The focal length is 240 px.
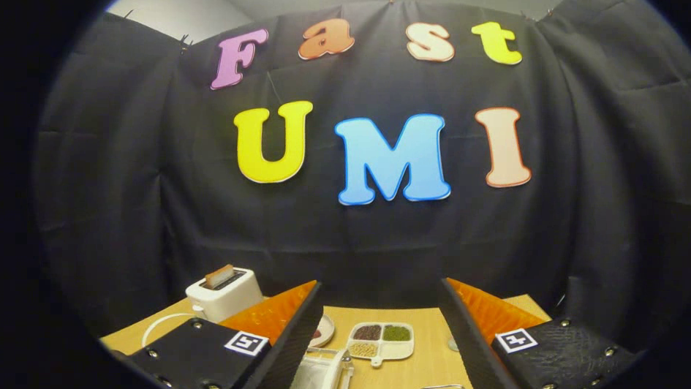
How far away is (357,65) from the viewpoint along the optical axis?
2.432 ft

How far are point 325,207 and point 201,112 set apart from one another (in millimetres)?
722

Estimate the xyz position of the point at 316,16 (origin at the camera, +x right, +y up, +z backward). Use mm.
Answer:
(-175, 893, -771)

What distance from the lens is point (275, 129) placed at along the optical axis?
805 mm

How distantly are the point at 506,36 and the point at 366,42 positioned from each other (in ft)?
1.944

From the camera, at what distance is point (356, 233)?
2.498 feet

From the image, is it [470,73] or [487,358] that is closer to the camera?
[487,358]

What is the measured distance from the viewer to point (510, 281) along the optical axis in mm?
646

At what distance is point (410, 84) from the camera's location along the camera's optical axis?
0.707 m

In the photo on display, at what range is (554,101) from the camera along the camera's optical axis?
554 mm

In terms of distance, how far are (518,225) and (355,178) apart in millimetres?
580

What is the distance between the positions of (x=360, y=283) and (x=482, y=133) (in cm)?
70.6

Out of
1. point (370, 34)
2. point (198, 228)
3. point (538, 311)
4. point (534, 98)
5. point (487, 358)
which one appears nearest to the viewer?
point (487, 358)

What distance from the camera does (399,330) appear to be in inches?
19.91

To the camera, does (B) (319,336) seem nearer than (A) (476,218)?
Yes

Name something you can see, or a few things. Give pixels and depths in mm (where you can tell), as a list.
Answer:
- clear rack (319, 388)
- small round plate (324, 330): 529 mm

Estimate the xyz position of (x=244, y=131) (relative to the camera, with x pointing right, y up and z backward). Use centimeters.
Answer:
(-38.9, 26.2, -82.3)

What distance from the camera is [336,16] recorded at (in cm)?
75.3
